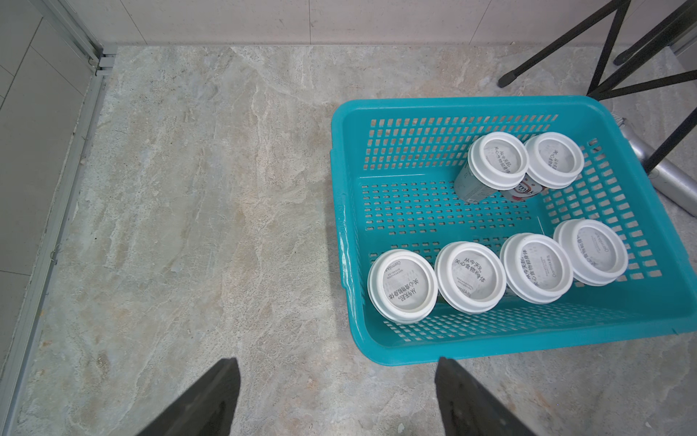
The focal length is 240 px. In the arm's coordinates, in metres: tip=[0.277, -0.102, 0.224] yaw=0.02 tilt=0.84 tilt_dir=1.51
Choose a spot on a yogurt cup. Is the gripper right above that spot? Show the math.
Yogurt cup: at (494, 168)
Going straight down, the gripper lands at: (325, 340)
Gap right in the image ≈ 0.195 m
Gap up in the image ≈ 0.175 m
Image right, in the arm's axes = (cos(yaw), sin(yaw)) = (cos(0.02), sin(0.02)) = (1.000, 0.020)
Image up, in the arm's axes = (-sin(yaw), cos(yaw)) = (-0.020, 1.000)
Move = gap right × image right + gap up × image up = 0.195 × (1.000, 0.020) + 0.175 × (-0.020, 1.000) = (0.192, 0.179) m
New position = tip + move = (0.277, -0.102) + (0.192, 0.179) = (0.469, 0.077) m
Distance to move = √(0.192² + 0.179²) = 0.262 m
Lined up (within 0.02 m)? 0.262 ≥ 0.02, so no
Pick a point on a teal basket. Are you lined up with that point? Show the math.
Teal basket: at (403, 142)
Going straight down, the gripper lands at: (325, 340)
Gap right in the image ≈ 0.098 m
Gap up in the image ≈ 0.225 m
Image right, in the arm's axes = (cos(yaw), sin(yaw)) = (cos(0.02), sin(0.02)) = (1.000, 0.020)
Image up, in the arm's axes = (-sin(yaw), cos(yaw)) = (-0.020, 1.000)
Move = gap right × image right + gap up × image up = 0.098 × (1.000, 0.020) + 0.225 × (-0.020, 1.000) = (0.093, 0.227) m
New position = tip + move = (0.277, -0.102) + (0.093, 0.227) = (0.370, 0.125) m
Distance to move = √(0.093² + 0.227²) = 0.245 m
Lined up (within 0.02 m)? 0.245 ≥ 0.02, so no
